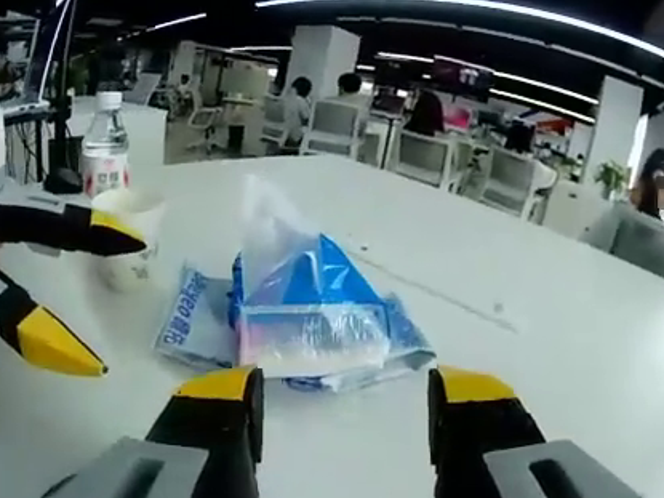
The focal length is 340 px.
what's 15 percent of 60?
9
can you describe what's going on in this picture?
a robot's yellow-tipped grippers are over a white table with some blue and clear plastic packaging, a paper cup and a bottle on it. behind the table is an open office with people sitting at desks and strip lights on a dark ceiling.
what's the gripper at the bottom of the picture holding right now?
nothing, it's open and empty
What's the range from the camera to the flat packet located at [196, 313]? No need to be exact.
26 centimeters
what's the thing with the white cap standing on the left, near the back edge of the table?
a clear plastic bottle
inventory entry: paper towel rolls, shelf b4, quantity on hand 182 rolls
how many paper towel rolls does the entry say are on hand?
the entry lists 182 rolls on hand.
